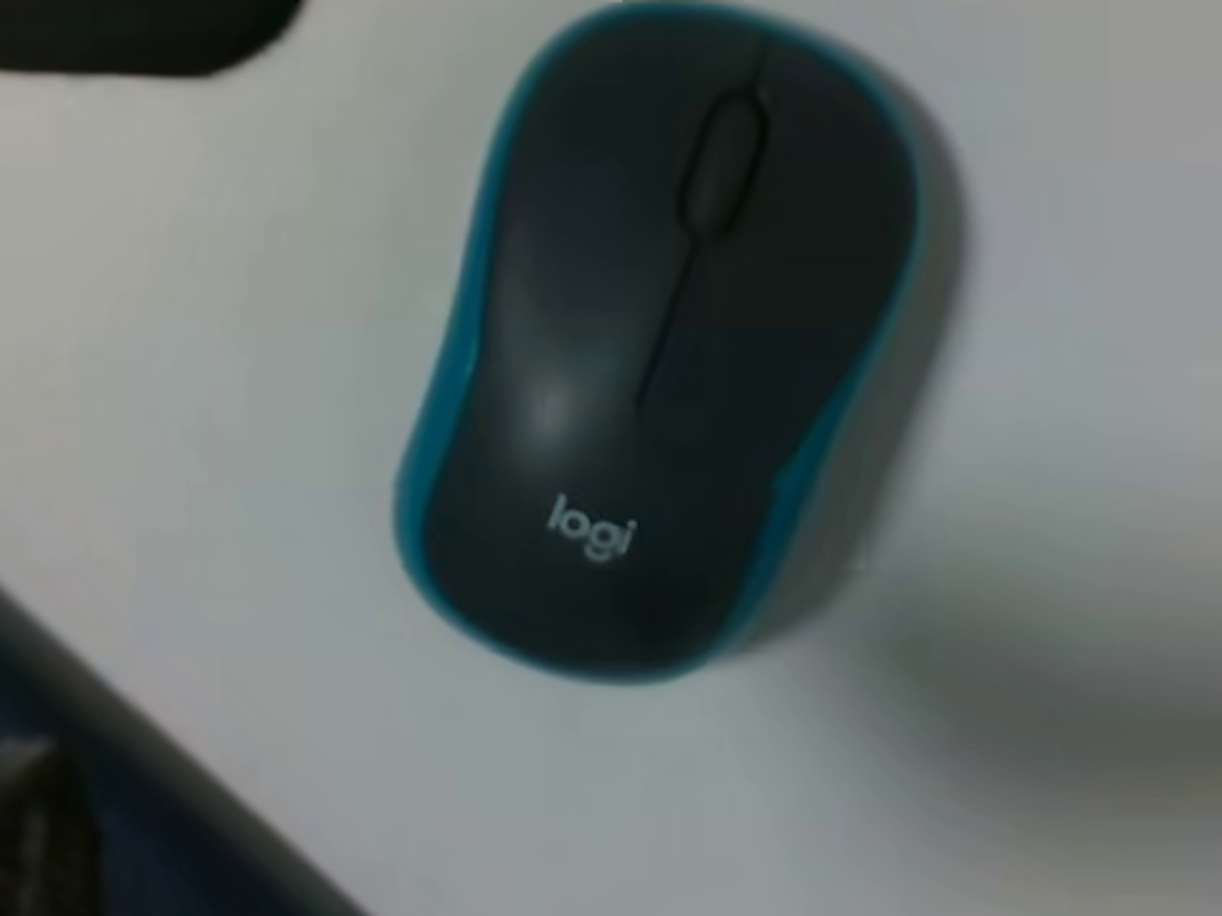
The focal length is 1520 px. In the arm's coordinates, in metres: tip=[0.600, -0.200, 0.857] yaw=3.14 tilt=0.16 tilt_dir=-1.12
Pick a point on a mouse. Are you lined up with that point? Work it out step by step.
Mouse: pixel (699, 239)
Spot straight below the gripper: (695, 552)
Gap right in the picture ≈ 0.000 m
Gap up in the picture ≈ 0.039 m
Picture right, in the arm's axes = (cos(yaw), sin(yaw)) = (cos(3.14), sin(3.14)) = (-1.000, 0.002)
Picture up, in the arm's axes = (-sin(yaw), cos(yaw)) = (-0.002, -1.000)
Move = gap right × picture right + gap up × picture up = 0.000 × (-1.000, 0.002) + 0.039 × (-0.002, -1.000) = (0.000, -0.039) m
Goal = tip + move = (0.600, -0.200) + (0.000, -0.039) = (0.600, -0.239) m
Distance to move = √(0.000² + (-0.039)²) = 0.039 m
Lined up (within 0.02 m)? 0.039 ≥ 0.02, so no
